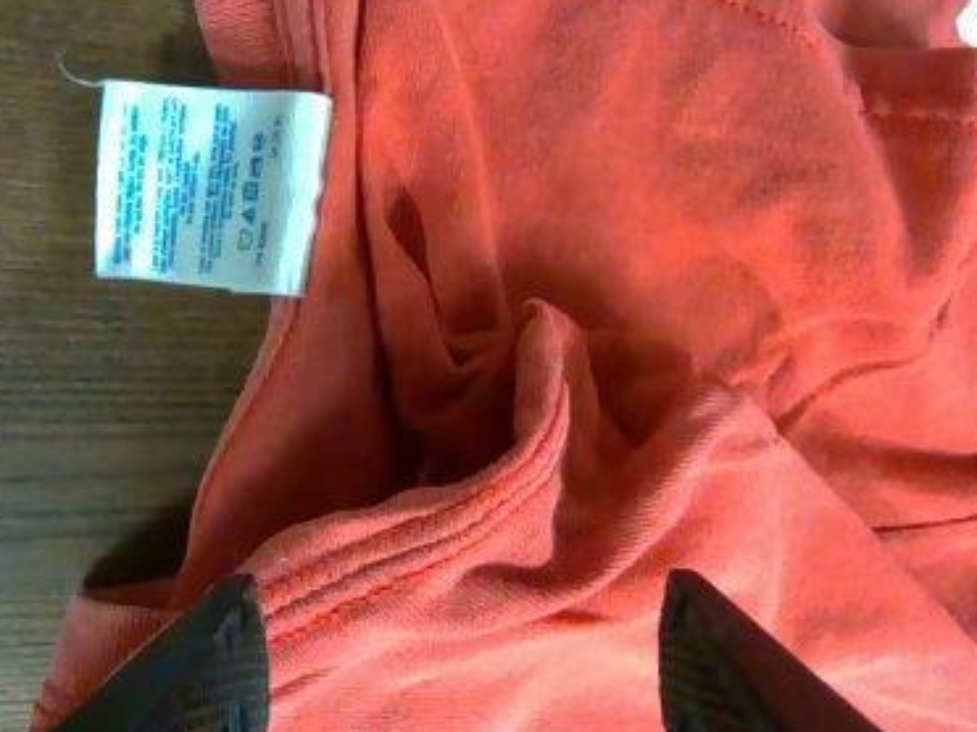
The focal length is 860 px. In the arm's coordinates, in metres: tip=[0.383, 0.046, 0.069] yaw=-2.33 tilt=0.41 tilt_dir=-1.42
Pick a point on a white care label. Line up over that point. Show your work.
White care label: pixel (209, 188)
Going straight down, the gripper lands at: (395, 494)
Gap right in the picture ≈ -0.028 m
Gap up in the picture ≈ 0.047 m
Picture right, in the arm's axes = (cos(yaw), sin(yaw)) = (cos(-2.33), sin(-2.33)) = (-0.688, -0.725)
Picture up, in the arm's axes = (-sin(yaw), cos(yaw)) = (0.725, -0.688)
Move = gap right × picture right + gap up × picture up = -0.028 × (-0.688, -0.725) + 0.047 × (0.725, -0.688) = (0.053, -0.012) m
Target = tip + move = (0.383, 0.046) + (0.053, -0.012) = (0.436, 0.034) m
Length of the move = √(0.053² + (-0.012)²) = 0.054 m
Lined up before the move (within 0.02 m)? 0.054 ≥ 0.02, so no
